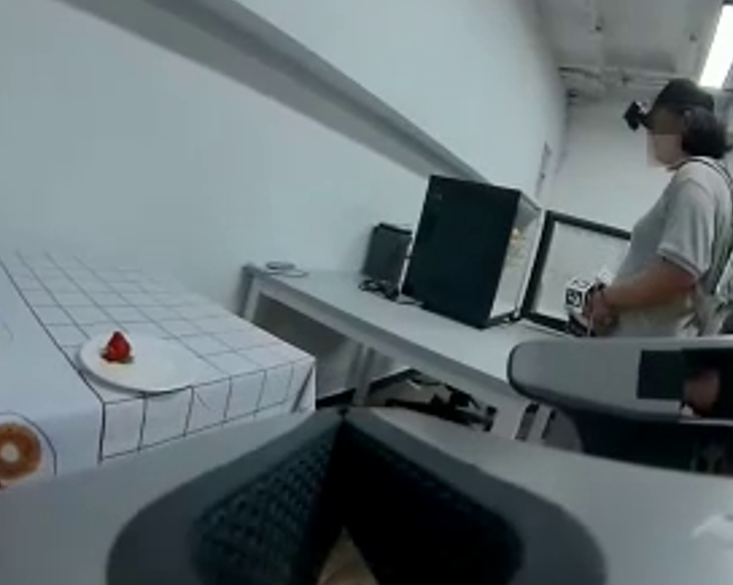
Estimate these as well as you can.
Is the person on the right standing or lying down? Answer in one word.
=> Standing
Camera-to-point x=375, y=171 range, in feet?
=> 5.7 feet
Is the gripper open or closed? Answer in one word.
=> Closed
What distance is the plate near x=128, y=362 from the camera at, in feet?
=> 1.5 feet
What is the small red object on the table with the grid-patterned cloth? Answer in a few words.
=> A strawberry
